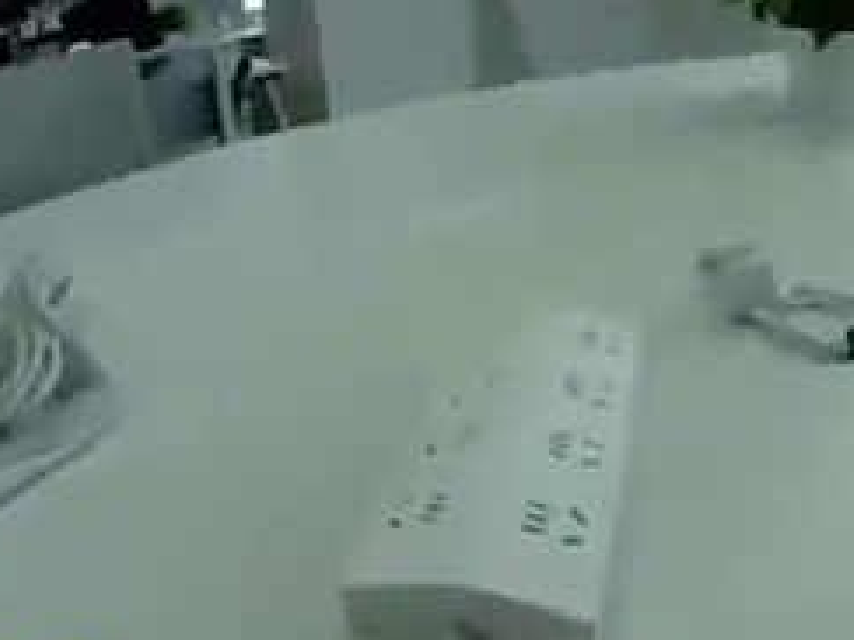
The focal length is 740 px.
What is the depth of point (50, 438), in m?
0.375
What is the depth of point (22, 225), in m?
0.822
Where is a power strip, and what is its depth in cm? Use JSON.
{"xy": [484, 547], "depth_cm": 24.4}
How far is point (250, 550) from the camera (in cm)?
29.2
